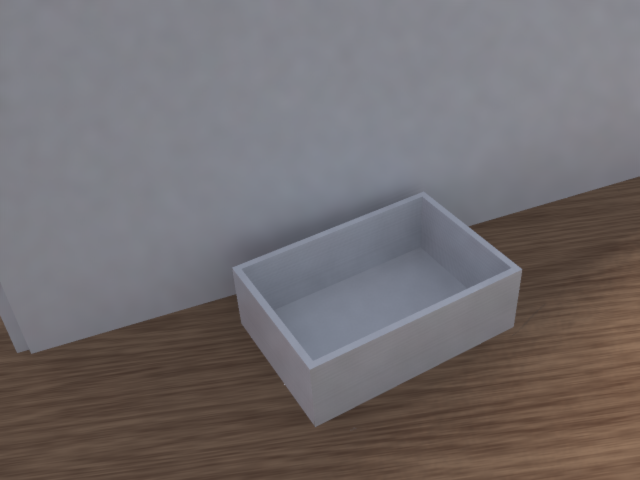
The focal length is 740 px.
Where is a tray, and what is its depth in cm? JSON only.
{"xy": [373, 294], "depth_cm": 38.8}
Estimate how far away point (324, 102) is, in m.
0.350
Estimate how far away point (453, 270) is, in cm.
39.4
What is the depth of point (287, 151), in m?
0.359
